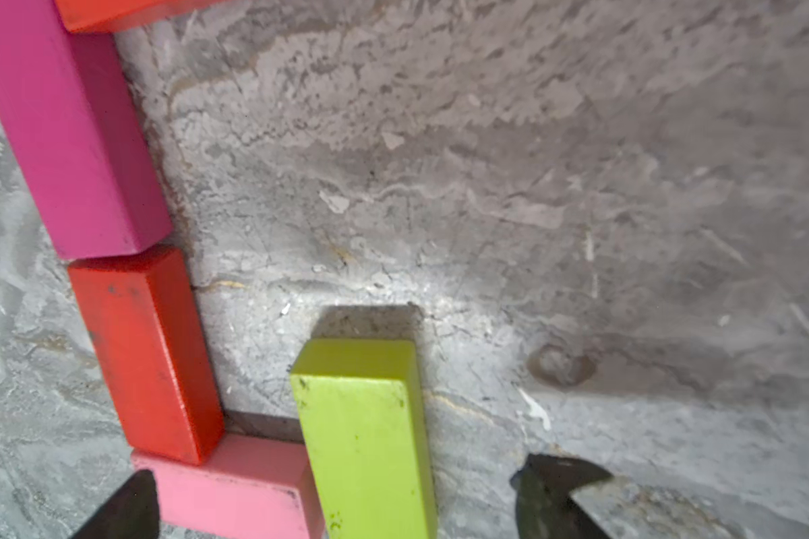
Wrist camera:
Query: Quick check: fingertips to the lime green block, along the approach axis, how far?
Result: Around 1.6 cm
